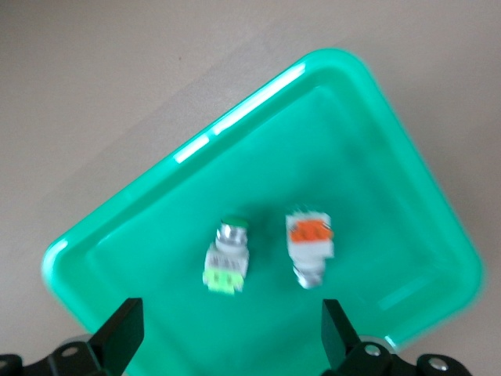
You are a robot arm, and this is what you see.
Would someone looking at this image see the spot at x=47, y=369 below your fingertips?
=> Yes
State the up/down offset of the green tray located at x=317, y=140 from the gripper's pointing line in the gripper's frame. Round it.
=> Up: 10 centimeters
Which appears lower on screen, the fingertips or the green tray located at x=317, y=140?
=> The fingertips
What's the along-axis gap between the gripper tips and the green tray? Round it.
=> About 12 centimeters
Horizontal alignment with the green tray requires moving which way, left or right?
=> Right
